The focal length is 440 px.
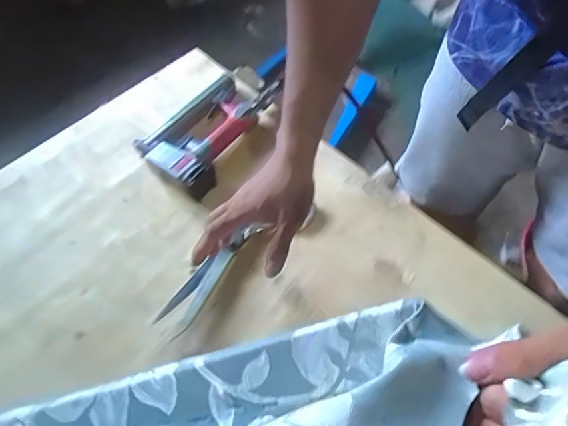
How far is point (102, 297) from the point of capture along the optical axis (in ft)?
1.93

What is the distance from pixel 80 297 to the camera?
23.30 inches

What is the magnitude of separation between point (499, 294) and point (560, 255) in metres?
0.11

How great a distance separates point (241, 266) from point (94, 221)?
0.23 meters

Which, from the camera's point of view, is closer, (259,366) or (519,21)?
(259,366)

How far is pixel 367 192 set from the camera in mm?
621

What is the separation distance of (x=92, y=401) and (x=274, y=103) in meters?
0.51

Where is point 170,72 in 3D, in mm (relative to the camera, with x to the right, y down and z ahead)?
(-198, -250, 786)

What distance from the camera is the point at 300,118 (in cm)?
39.2

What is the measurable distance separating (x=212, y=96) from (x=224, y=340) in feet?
1.25

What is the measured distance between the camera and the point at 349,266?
0.57m

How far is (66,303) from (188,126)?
301 millimetres

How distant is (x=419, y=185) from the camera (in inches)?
24.12

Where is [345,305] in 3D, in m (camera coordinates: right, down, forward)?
(0.080, 0.114, 0.549)

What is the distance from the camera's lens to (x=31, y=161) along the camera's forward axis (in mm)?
707

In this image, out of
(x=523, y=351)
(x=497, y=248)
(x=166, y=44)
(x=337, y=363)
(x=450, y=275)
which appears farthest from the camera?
(x=166, y=44)

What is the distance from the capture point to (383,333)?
0.26 m

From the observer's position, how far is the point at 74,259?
0.62 m

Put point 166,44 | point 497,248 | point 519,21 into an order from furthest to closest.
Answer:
point 166,44, point 497,248, point 519,21

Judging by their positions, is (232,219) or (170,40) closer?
(232,219)

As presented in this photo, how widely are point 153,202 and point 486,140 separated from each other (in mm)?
464

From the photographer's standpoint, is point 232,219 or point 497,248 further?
point 497,248

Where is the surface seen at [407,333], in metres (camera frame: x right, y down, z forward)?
(0.074, 0.072, 0.260)
